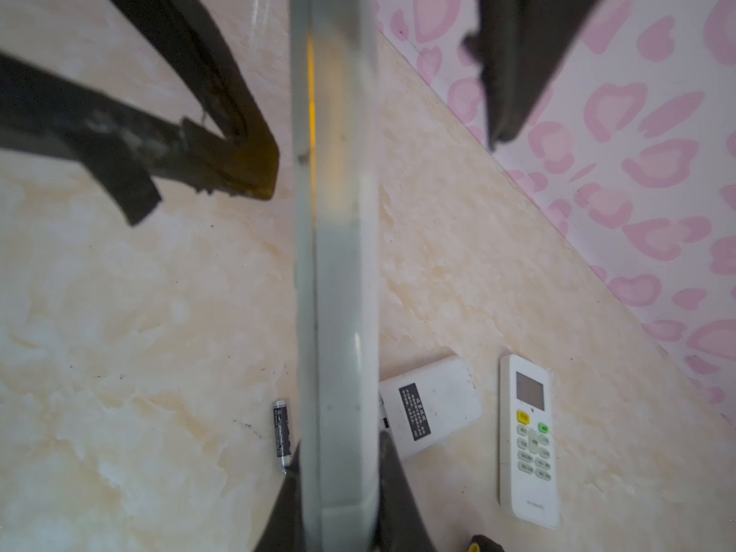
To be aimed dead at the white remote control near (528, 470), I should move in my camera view down.
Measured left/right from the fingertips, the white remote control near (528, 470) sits 16.6 centimeters right.
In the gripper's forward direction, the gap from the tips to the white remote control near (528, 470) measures 10.5 centimeters.
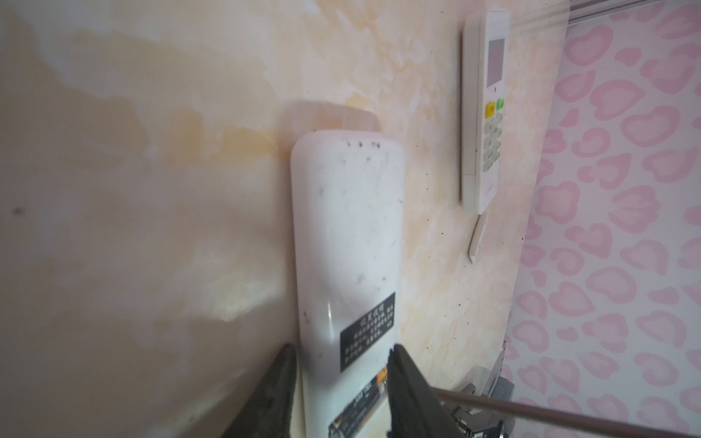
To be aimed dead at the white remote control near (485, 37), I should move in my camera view up.
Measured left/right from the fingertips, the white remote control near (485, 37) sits 9.1 centimeters right.
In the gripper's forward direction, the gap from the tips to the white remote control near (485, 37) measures 11.7 centimeters.
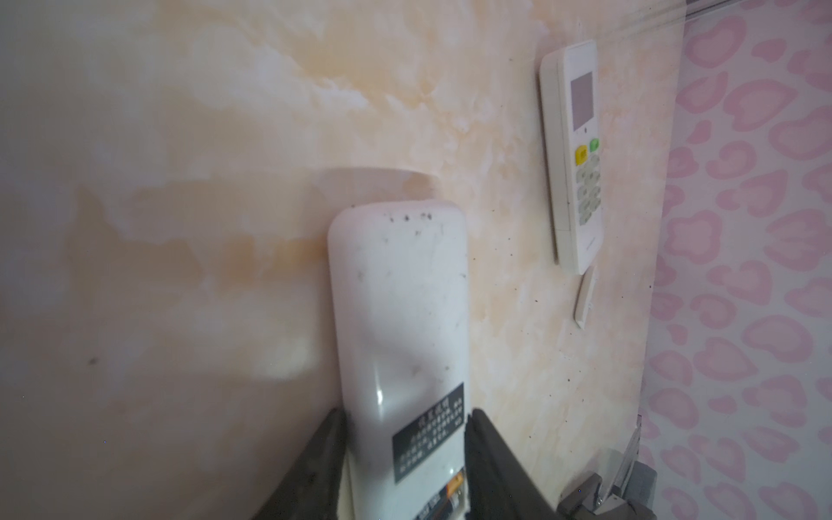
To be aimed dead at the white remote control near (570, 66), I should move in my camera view up.
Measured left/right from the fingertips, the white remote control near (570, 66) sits 9.2 centimeters right.
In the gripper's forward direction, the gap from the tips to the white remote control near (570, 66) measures 12.1 centimeters.
